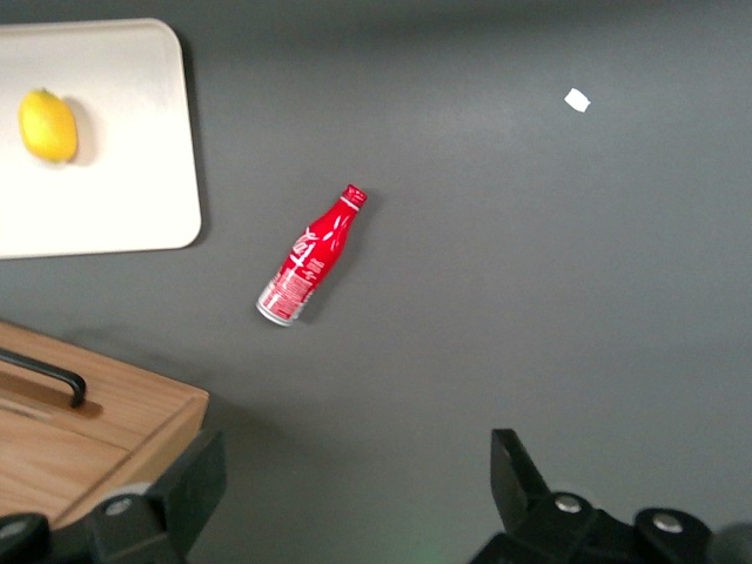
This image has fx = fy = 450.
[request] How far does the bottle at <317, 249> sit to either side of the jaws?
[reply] About 6.6 cm left, I think.
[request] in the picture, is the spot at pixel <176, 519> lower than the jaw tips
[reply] Yes.
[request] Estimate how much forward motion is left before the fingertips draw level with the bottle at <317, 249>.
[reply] 37.9 cm from the fingertips.
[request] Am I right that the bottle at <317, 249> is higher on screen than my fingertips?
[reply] Yes.
